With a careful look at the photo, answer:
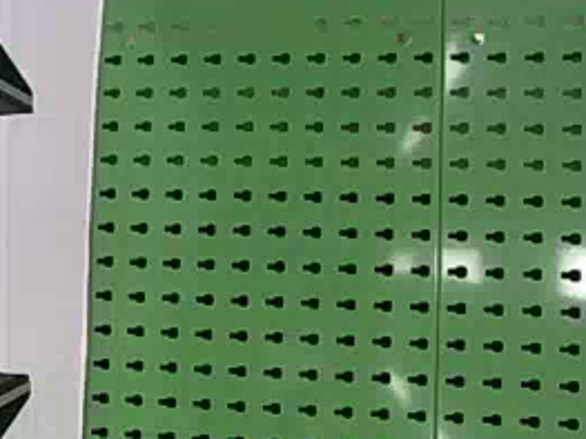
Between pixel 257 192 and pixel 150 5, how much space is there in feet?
1.07

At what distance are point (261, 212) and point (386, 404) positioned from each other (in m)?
0.32

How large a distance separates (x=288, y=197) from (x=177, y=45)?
0.28 m

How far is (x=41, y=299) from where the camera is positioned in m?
0.55

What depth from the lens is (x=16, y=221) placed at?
0.50 metres

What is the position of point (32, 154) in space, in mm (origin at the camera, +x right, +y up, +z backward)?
(-301, 75, -528)

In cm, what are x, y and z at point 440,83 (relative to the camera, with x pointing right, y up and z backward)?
(20.3, 19.0, -70.8)

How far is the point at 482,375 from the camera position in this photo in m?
0.68

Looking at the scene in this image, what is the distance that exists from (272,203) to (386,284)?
194 millimetres

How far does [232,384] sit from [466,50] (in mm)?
575

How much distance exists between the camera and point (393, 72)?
0.71 metres

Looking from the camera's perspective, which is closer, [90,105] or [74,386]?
[74,386]

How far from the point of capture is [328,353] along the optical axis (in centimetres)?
67.4

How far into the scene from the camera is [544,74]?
2.333ft

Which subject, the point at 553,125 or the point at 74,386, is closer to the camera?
the point at 74,386

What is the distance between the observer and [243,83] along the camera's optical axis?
2.310 ft

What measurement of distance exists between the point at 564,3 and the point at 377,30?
0.843 feet

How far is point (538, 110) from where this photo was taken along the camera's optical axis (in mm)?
706

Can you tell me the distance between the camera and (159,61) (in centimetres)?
70.5

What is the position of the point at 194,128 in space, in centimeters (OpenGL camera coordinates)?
(-14.4, 13.3, -69.7)
